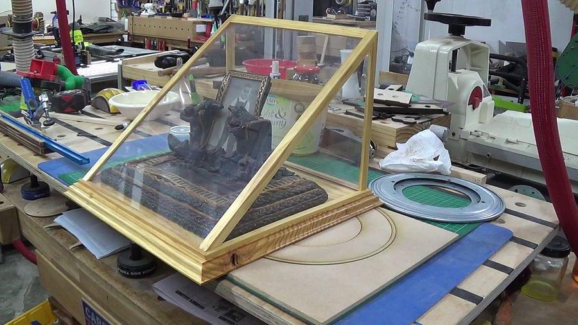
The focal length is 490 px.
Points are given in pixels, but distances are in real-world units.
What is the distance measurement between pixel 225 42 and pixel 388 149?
56cm

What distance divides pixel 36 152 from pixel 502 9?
11.5ft

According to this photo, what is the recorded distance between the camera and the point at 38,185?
58.0 inches

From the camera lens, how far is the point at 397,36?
3.30 metres

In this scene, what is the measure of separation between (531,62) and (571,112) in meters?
1.38

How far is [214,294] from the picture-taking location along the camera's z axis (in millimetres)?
916

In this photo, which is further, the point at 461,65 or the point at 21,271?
the point at 21,271

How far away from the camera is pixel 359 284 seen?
75 cm

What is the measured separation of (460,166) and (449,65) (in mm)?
360

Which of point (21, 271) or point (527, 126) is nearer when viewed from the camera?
point (527, 126)

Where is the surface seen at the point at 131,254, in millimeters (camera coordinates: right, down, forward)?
(-331, 193, 1027)

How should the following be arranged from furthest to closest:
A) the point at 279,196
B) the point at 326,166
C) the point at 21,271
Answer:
the point at 21,271
the point at 326,166
the point at 279,196

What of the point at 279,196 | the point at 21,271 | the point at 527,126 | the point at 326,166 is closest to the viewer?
the point at 279,196

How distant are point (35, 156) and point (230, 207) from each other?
794mm

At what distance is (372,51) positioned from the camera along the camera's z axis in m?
0.98

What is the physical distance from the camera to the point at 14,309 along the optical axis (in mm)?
1936

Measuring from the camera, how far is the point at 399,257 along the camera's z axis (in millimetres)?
829

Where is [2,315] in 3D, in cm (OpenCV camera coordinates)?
(-112, 60, 190)

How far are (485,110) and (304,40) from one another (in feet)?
2.85

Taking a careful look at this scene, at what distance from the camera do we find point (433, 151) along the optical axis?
1.27 meters

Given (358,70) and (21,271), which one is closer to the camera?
(358,70)

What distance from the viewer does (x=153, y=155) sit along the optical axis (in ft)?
3.68

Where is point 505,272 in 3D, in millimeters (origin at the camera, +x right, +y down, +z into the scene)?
(365, 184, 821)
